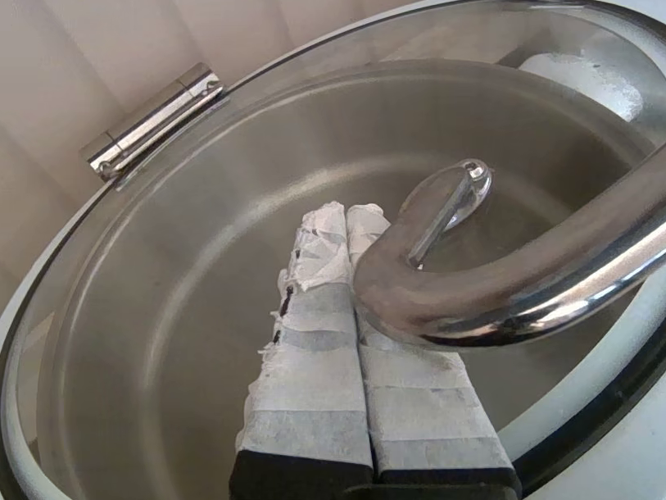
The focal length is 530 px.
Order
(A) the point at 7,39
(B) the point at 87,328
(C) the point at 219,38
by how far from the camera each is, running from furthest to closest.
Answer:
(C) the point at 219,38 > (A) the point at 7,39 > (B) the point at 87,328

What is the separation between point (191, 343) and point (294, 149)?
0.504 ft

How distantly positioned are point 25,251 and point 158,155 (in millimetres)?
155

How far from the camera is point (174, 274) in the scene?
371 mm

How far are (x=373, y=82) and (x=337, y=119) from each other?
0.04m

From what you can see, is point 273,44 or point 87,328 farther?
point 273,44

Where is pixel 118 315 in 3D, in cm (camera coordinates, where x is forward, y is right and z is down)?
(32.2, -13.3, 4.0)

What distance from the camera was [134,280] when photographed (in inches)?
13.54

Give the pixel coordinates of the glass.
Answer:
(185, 297)

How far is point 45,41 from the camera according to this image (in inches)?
14.01

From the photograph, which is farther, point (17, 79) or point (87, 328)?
point (17, 79)

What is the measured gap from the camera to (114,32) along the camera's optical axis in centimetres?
37.9

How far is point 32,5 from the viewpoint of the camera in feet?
1.11

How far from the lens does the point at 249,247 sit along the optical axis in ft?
1.29

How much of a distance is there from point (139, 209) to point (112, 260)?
1.65 inches

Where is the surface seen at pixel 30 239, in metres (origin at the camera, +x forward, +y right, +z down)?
(0.423, -0.247, -0.008)

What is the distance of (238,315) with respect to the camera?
0.38 meters

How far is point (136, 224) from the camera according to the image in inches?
13.75
